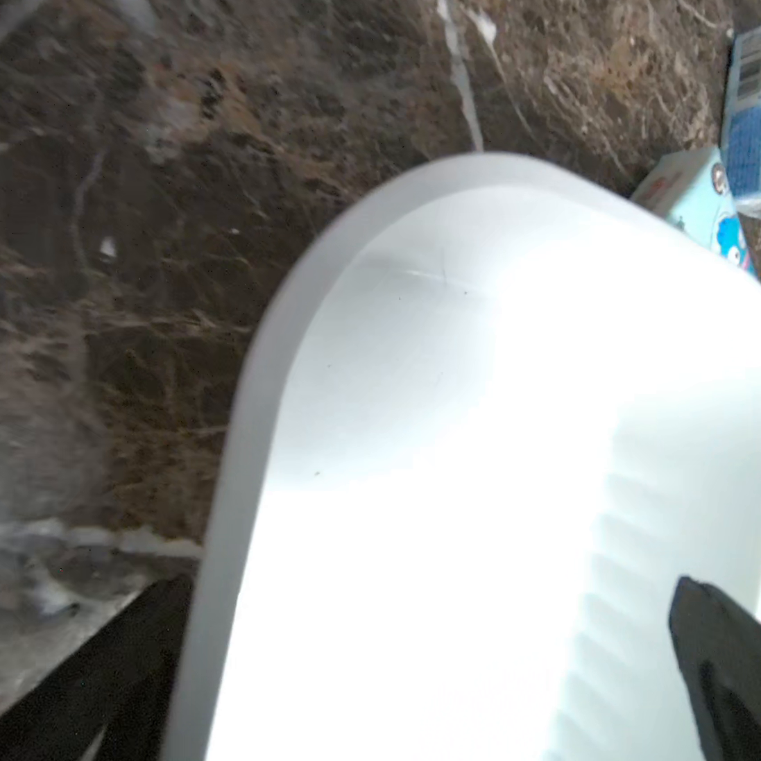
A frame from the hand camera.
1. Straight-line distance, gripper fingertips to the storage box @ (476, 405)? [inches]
That's about 2.5 inches.
